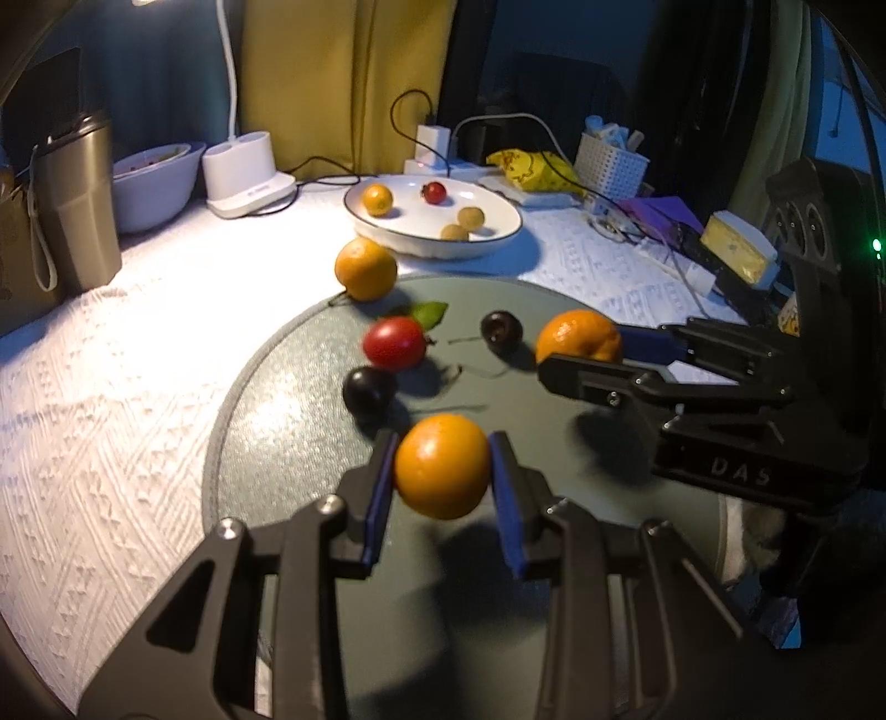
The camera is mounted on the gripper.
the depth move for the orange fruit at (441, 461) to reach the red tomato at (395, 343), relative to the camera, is farther
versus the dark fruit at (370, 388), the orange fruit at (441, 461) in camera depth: closer
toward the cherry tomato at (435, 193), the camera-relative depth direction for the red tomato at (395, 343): farther
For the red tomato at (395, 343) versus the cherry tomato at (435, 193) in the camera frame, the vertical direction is down.
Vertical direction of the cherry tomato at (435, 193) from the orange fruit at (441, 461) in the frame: up
